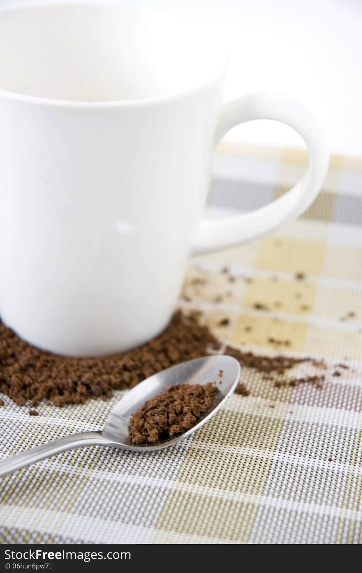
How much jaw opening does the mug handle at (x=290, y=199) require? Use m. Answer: approximately 0.039 m
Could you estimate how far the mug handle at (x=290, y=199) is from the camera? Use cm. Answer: approximately 36.1 cm
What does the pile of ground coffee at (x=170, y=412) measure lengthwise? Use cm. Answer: approximately 3.2 cm
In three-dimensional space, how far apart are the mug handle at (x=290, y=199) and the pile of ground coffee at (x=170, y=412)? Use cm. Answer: approximately 9.0 cm
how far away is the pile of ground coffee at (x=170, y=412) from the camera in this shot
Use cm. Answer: approximately 32.4 cm
